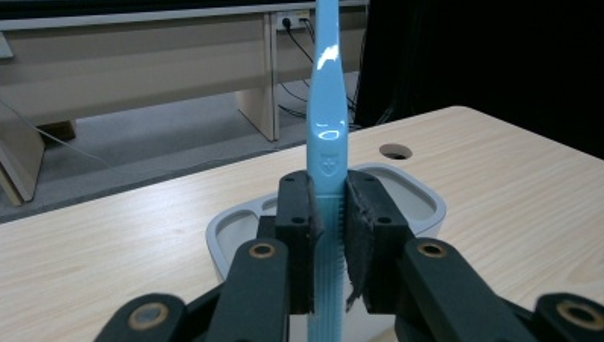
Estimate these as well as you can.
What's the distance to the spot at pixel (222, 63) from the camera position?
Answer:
158.7 centimetres.
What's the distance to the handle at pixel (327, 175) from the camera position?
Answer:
9.4 centimetres.
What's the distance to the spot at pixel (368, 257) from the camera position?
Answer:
7.5 centimetres.
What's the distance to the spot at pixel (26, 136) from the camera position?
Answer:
150.3 centimetres.
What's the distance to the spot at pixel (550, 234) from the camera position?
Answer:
36.3 centimetres.
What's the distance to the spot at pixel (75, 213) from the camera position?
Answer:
37.9 centimetres.
